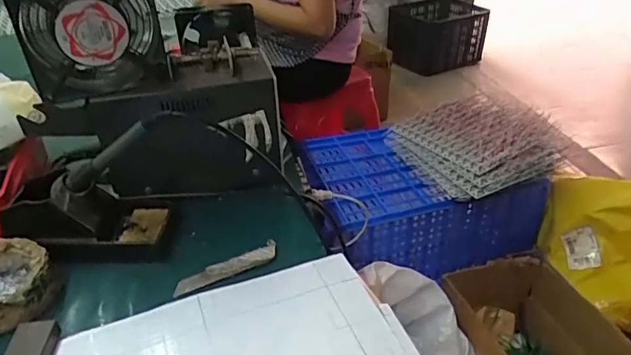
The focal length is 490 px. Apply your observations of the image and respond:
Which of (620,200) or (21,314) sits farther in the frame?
(620,200)

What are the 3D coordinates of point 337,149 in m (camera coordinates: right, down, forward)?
(0.056, -0.070, 1.236)

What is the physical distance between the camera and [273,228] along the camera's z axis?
0.535 meters

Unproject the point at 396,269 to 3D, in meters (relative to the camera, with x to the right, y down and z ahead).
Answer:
(0.156, 0.177, 0.941)

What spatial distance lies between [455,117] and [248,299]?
955 millimetres

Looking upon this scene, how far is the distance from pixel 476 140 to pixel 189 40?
70.4cm

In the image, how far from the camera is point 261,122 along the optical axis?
0.532 metres

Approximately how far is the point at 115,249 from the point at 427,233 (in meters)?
0.755

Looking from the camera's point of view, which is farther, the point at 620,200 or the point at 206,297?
the point at 620,200

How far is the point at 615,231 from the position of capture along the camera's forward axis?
1.080 metres

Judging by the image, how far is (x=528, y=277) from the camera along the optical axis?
113.4 cm

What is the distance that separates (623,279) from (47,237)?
3.730 ft

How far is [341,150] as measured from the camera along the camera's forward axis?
1.235 metres

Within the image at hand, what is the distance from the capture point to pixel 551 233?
115.6 centimetres

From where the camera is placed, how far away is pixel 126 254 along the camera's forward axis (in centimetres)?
48.7

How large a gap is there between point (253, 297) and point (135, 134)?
178mm

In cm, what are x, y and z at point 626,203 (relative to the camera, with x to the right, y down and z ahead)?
(69.3, 5.7, 105.9)

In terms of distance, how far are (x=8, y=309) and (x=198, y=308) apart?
149 millimetres

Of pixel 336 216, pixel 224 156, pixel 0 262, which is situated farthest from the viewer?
pixel 336 216

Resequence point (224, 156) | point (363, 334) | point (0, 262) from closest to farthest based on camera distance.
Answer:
point (363, 334) → point (0, 262) → point (224, 156)

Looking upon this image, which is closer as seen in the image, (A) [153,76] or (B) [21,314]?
(B) [21,314]

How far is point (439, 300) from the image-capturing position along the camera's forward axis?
961 mm

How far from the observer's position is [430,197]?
1.085 meters
